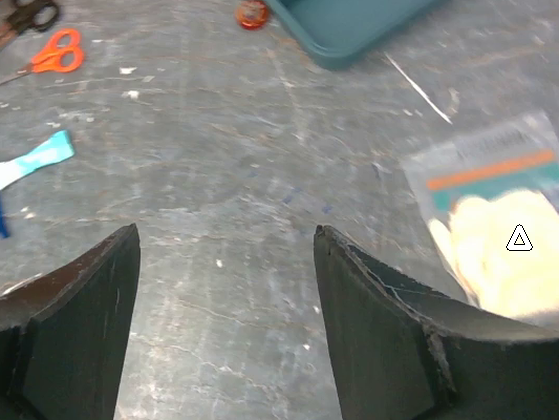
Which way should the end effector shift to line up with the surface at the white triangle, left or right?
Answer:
right
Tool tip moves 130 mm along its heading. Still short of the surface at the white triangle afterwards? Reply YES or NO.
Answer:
NO
